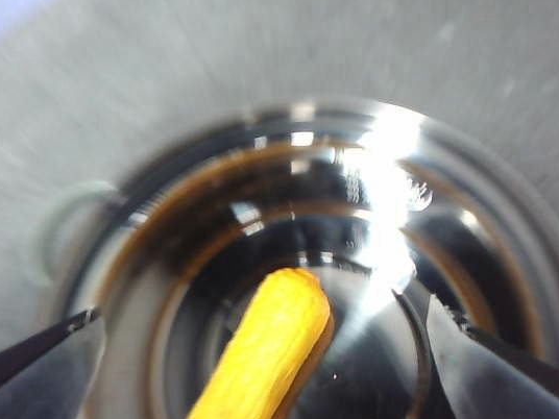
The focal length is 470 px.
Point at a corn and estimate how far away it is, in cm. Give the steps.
Location: (286, 321)
Endpoints: (218, 365), (290, 405)
Span in the image = √((290 - 218)² + (405 - 365)²) = 82 px
Real span ≈ 4.6 cm
Depth = focal length · real span / span in the image = 470 · 4.6 / 82 = 26.4 cm
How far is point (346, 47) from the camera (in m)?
0.447
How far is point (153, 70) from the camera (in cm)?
48.4
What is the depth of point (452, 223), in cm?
24.2
